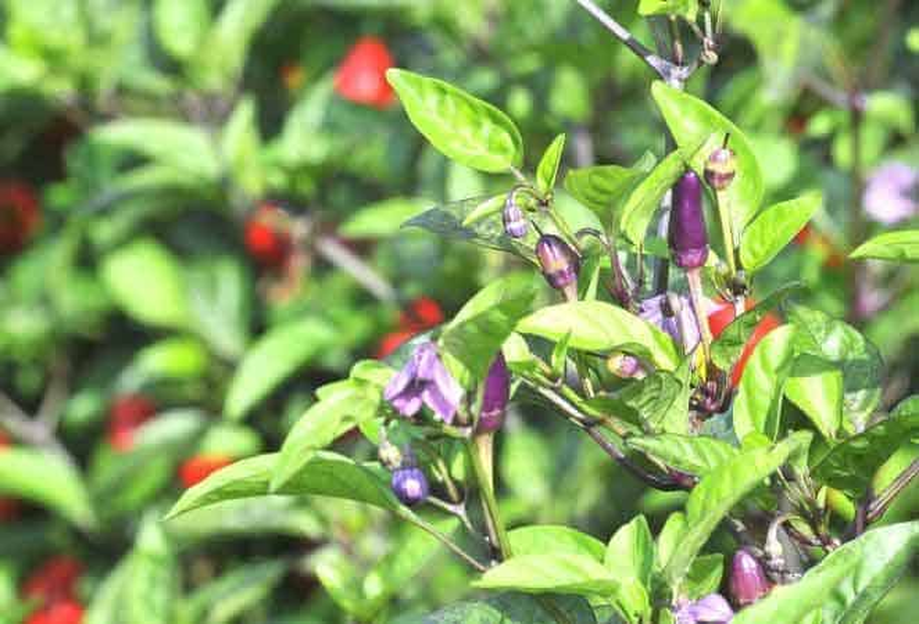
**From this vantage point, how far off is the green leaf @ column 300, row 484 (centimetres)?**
Close to 54.3cm.

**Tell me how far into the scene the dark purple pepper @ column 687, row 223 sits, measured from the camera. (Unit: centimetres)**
Close to 53.7cm.

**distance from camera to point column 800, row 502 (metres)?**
Estimated at 0.546m.

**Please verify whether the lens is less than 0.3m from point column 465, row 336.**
no

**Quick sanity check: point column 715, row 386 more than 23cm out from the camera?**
yes

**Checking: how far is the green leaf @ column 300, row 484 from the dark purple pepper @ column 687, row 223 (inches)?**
It's about 4.1in.

